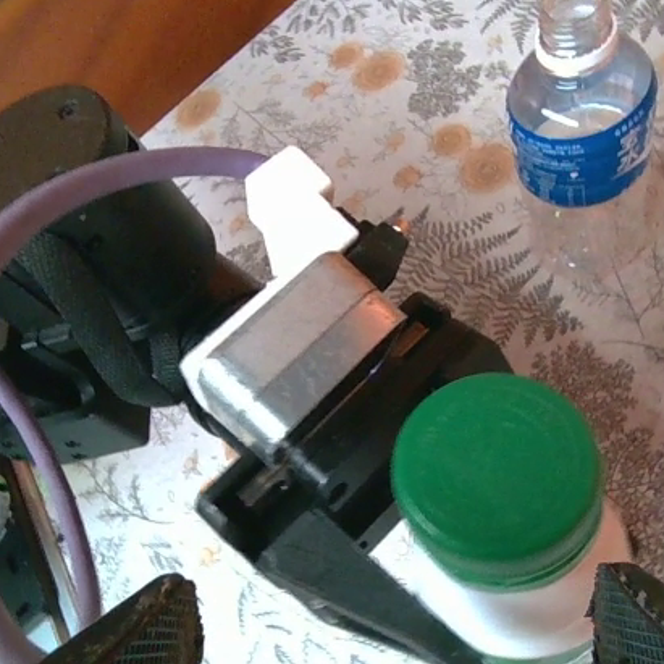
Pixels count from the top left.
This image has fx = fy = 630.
1. If the green cap at pixel (498, 487) and the bottle at pixel (584, 91) were towed in a line straight toward the camera, would the green cap at pixel (498, 487) be in front?
Yes.
2. On a round trip from its current spot to the bottle at pixel (584, 91) and back, does the gripper's outbound leg head left in the camera view?
No.
3. If we cropped this photo down to only its left half, would the bottle at pixel (584, 91) still be in it?
No.
4. Poking the green cap at pixel (498, 487) so it moves toward the image's vertical centre line: right or left side?
Right.
